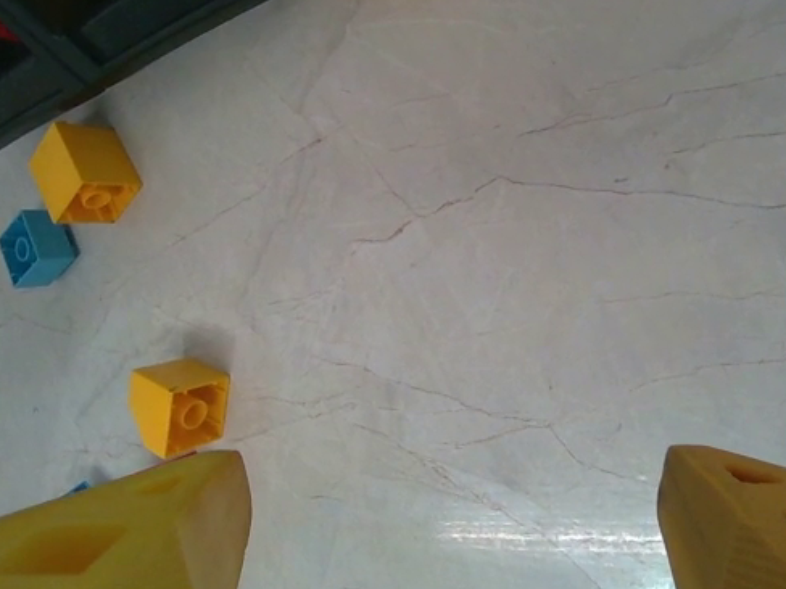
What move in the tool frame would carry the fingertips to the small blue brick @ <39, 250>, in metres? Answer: left by 0.215 metres, down by 0.076 metres, forward by 0.227 metres
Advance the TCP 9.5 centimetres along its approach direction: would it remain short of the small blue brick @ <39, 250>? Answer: yes
